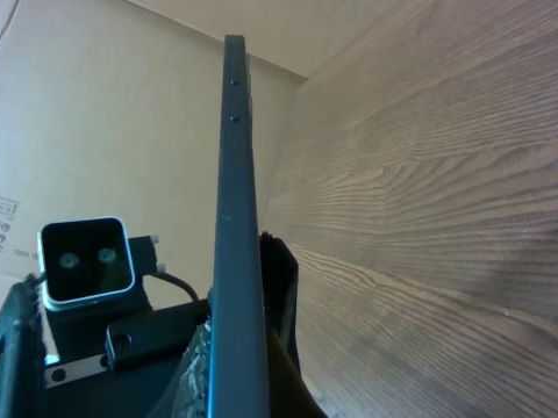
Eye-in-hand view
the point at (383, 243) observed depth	0.424 m
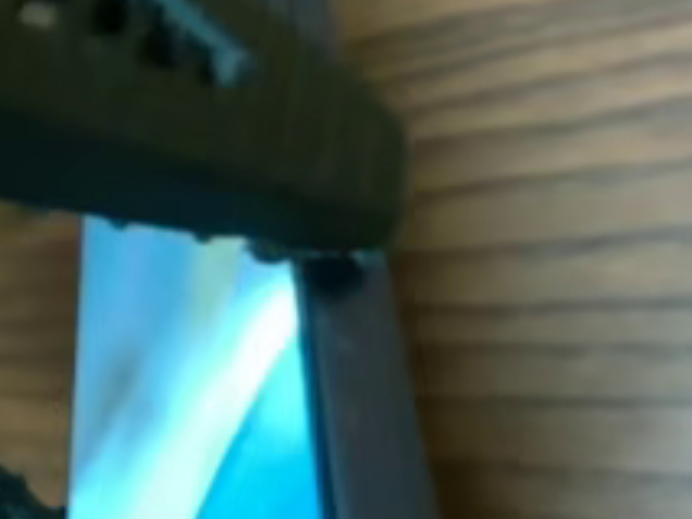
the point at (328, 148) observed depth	0.082 m
